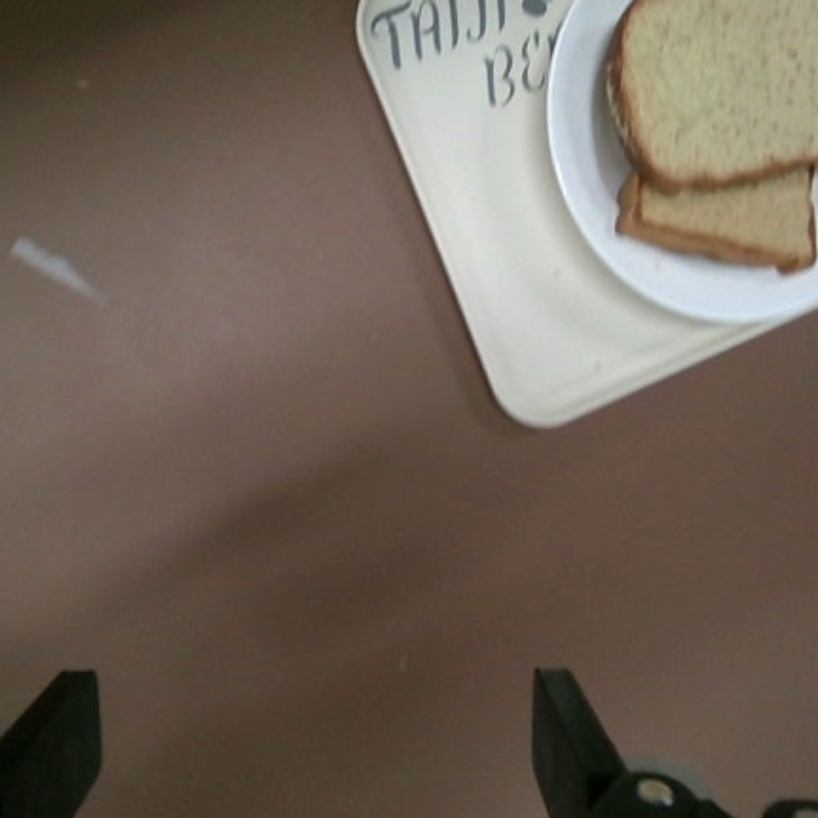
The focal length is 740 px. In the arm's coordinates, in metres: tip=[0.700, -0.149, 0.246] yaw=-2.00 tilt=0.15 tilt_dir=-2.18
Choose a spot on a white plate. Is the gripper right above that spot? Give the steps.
White plate: at (587, 150)
Going straight down, the gripper lands at: (279, 467)
Error right in the picture ~ 0.181 m
Error up in the picture ~ 0.175 m
Picture right, in the arm's axes = (cos(yaw), sin(yaw)) = (cos(-2.00), sin(-2.00)) = (-0.416, -0.909)
Picture up, in the arm's axes = (-sin(yaw), cos(yaw)) = (0.909, -0.416)
Move = error right * picture right + error up * picture up = 0.181 * (-0.416, -0.909) + 0.175 * (0.909, -0.416) = (0.084, -0.237) m
New position = tip + move = (0.700, -0.149) + (0.084, -0.237) = (0.784, -0.386) m
Distance to move = sqrt(0.084**2 + (-0.237)**2) = 0.251 m
Lined up (within 0.02 m)? 0.251 >= 0.02, so no
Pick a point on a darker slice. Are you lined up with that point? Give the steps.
Darker slice: at (729, 219)
Going straight down, the gripper lands at: (279, 467)
Error right in the picture ~ 0.253 m
Error up in the picture ~ 0.134 m
Picture right, in the arm's axes = (cos(yaw), sin(yaw)) = (cos(-2.00), sin(-2.00)) = (-0.416, -0.909)
Picture up, in the arm's axes = (-sin(yaw), cos(yaw)) = (0.909, -0.416)
Move = error right * picture right + error up * picture up = 0.253 * (-0.416, -0.909) + 0.134 * (0.909, -0.416) = (0.017, -0.286) m
New position = tip + move = (0.700, -0.149) + (0.017, -0.286) = (0.717, -0.435) m
Distance to move = sqrt(0.017**2 + (-0.286)**2) = 0.287 m
Lined up (within 0.02 m)? 0.287 >= 0.02, so no
